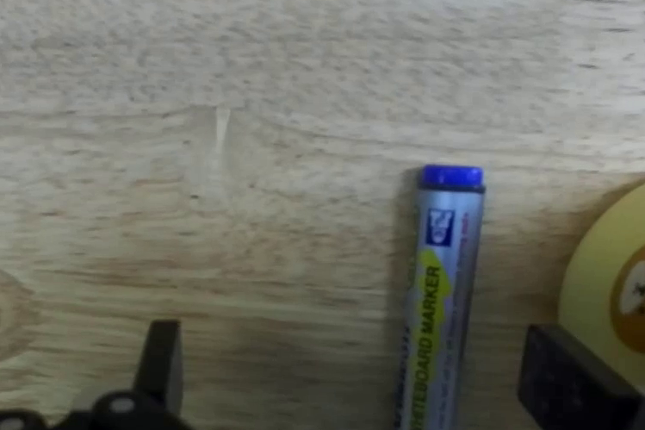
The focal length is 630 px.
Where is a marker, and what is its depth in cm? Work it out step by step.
Position in the image: (452, 184)
Edges: (405, 318), (467, 324)
Size in pixels = √((467 − 405)² + (324 − 318)²) = 62 px
True size ≈ 1.7 cm
Depth = focal length × true size / size in pixels = 630 × 1.7 / 62 = 17.3 cm
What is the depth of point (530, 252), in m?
0.20
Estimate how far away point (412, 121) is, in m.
0.19
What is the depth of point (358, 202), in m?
0.19
